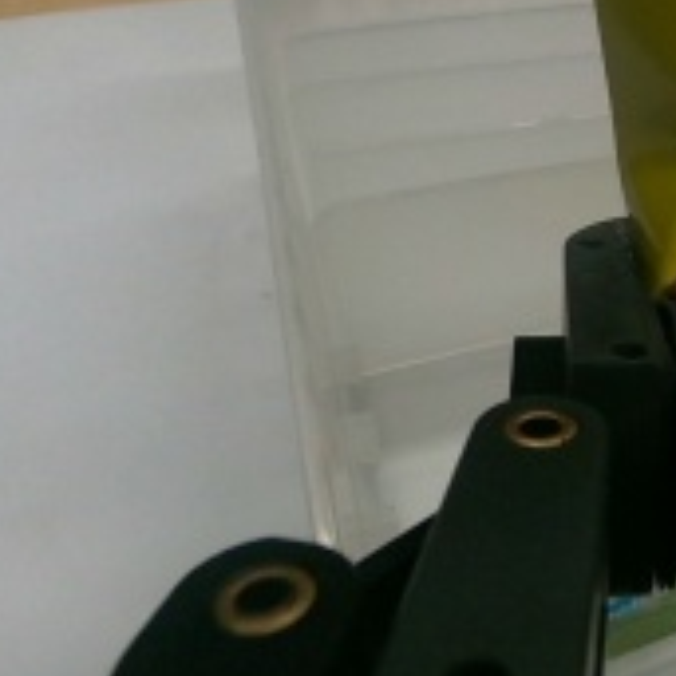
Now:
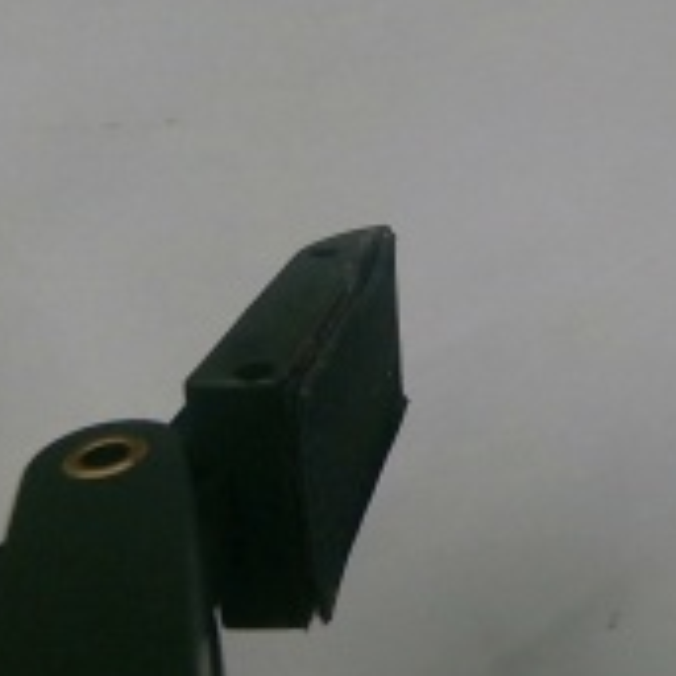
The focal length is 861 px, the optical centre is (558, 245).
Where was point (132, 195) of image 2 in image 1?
out of view
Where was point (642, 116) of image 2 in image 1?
out of view
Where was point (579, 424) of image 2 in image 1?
out of view
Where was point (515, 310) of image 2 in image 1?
out of view
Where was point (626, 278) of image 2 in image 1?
out of view
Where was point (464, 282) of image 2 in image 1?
out of view
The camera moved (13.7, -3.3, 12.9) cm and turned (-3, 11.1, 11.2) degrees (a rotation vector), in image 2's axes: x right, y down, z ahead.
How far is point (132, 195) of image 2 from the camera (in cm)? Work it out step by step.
In image 1: out of view, so can't triangulate
Depth by eye ~ 19.1 cm
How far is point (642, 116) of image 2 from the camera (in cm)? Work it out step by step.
In image 1: out of view, so can't triangulate
Depth by eye ~ 22.7 cm
